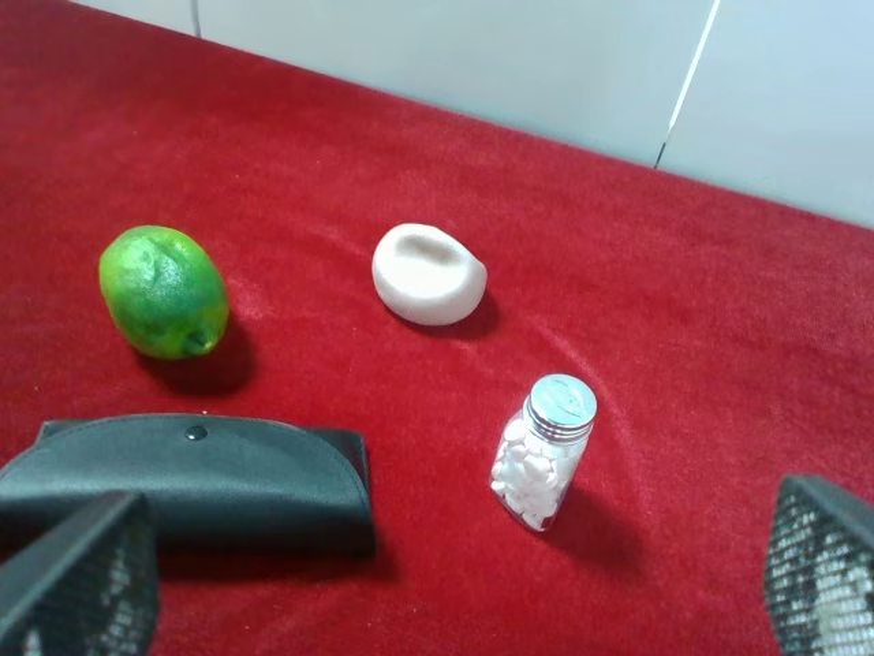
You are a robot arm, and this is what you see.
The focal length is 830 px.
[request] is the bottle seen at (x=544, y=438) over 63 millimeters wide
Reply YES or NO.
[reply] NO
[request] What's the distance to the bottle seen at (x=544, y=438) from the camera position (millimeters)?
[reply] 380 millimeters or so.
